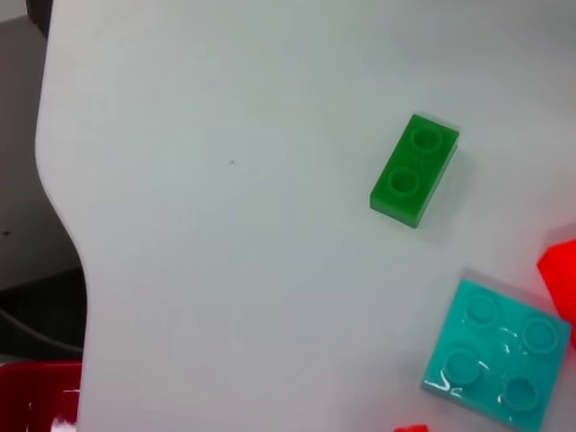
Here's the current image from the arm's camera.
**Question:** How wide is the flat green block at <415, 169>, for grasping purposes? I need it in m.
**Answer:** 0.016 m

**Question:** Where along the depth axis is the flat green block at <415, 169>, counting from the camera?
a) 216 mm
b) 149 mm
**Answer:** a

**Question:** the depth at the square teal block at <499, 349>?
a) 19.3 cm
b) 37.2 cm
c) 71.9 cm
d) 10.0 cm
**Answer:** a

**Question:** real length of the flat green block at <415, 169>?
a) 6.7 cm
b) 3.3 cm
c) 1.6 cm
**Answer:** b

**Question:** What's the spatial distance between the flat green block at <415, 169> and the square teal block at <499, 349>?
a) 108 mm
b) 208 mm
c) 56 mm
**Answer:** c

